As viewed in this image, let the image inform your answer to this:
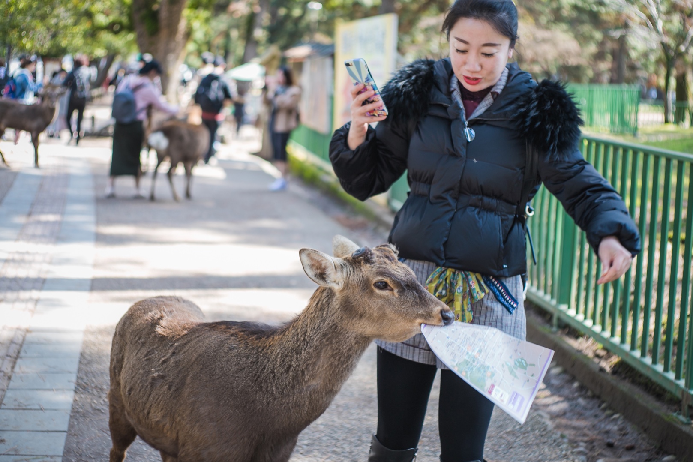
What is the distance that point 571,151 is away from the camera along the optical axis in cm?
288

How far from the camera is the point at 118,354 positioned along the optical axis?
11.7 feet

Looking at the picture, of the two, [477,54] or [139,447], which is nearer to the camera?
[477,54]

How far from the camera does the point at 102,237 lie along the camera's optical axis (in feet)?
32.7

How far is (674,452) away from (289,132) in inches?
479

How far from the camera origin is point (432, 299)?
2.76 meters

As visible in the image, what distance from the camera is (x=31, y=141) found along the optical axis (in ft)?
16.1

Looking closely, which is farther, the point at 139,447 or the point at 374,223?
the point at 374,223

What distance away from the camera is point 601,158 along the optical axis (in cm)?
626

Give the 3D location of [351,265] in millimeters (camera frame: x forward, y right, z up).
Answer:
(2904, 19, -134)

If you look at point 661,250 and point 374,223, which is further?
point 374,223

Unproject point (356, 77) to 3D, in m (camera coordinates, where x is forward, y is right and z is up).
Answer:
(2.96, 0.04, 0.60)

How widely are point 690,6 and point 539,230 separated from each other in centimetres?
249

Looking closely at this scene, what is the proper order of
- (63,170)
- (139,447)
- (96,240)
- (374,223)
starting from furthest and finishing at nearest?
(374,223)
(96,240)
(63,170)
(139,447)

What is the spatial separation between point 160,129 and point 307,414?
10829 mm

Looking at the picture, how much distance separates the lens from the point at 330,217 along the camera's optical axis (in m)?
12.8

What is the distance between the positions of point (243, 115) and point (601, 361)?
3020 centimetres

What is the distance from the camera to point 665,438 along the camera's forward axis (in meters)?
4.66

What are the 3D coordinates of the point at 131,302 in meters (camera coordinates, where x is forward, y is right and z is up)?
(7.18, -2.01, -0.67)

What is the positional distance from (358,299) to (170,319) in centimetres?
104

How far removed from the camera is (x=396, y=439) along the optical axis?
3.03 meters

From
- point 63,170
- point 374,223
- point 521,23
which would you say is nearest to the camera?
point 63,170

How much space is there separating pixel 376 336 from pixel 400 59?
1266 cm
